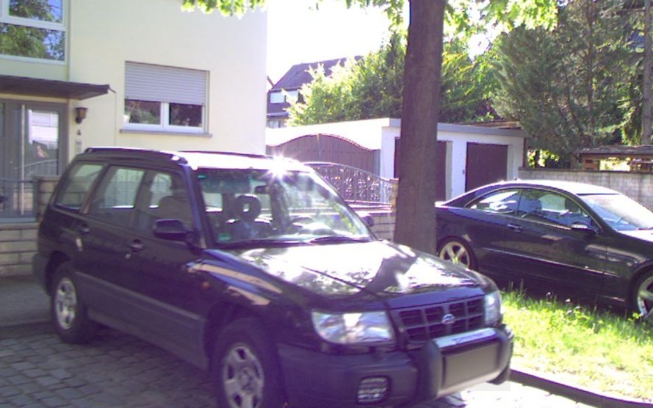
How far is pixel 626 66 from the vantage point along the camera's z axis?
75.3 ft

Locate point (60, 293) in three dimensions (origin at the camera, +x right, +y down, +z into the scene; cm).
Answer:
(-225, 73, 609)

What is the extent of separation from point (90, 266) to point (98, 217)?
1.53 feet

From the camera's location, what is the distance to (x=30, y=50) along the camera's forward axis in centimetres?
1484

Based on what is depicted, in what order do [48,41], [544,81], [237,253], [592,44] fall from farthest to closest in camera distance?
[592,44] → [544,81] → [48,41] → [237,253]

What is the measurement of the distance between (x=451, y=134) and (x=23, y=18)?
1222cm

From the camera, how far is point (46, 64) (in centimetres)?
1313

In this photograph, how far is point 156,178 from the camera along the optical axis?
5.23m

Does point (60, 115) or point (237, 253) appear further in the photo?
point (60, 115)

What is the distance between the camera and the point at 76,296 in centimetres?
587

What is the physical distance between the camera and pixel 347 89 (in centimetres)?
2858

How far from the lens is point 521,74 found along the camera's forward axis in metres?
20.7

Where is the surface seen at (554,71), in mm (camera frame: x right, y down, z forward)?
(6547, -3706, 21270)

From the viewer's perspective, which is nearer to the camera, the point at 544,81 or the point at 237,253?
the point at 237,253

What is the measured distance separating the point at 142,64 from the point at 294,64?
203ft

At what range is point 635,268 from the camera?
7.78m

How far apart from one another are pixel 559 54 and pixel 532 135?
8.94ft

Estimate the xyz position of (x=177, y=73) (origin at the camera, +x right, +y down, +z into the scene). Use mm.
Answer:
(-3106, -2631, 14981)

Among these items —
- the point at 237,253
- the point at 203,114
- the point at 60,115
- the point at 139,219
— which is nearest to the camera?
the point at 237,253

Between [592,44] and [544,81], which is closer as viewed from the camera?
[544,81]

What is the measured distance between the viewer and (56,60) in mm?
13243

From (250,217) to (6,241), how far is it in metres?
3.64

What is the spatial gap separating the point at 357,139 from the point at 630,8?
38.2 ft
